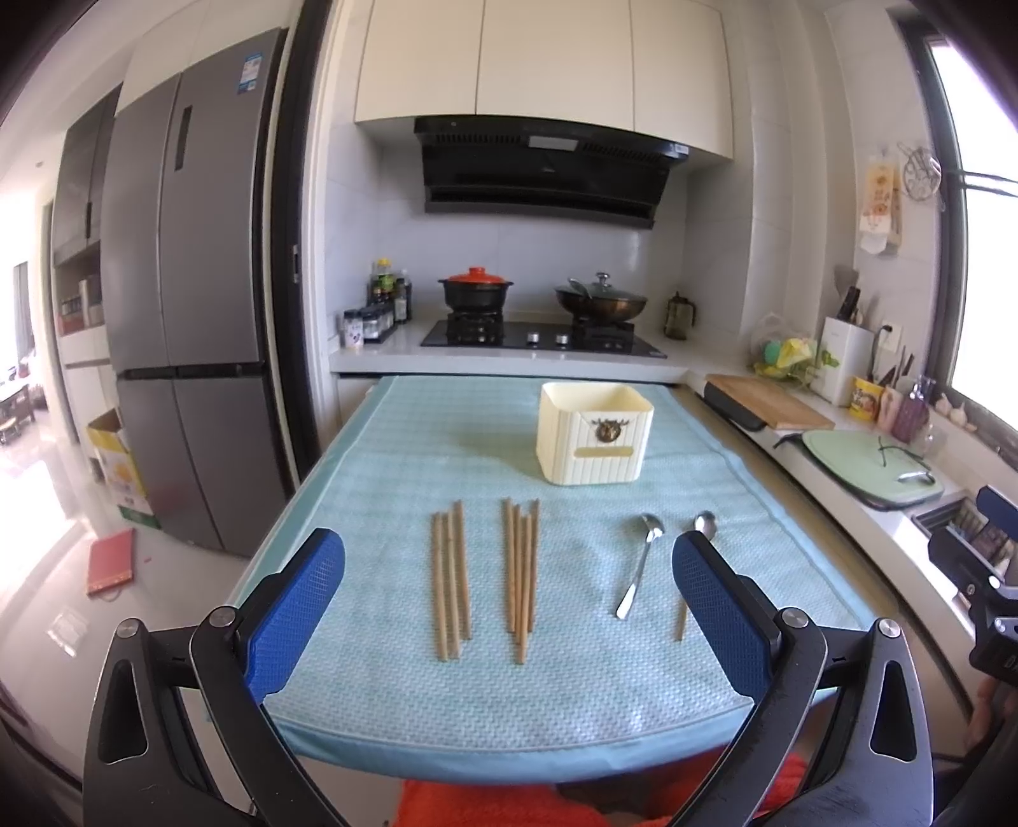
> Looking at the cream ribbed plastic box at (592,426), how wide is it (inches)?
~6.9 in
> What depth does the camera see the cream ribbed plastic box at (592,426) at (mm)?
~555 mm
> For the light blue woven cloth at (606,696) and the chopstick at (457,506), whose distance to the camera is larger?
The chopstick
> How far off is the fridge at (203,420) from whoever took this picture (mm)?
~1004 mm
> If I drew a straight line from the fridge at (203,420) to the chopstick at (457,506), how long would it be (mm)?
~1036 mm
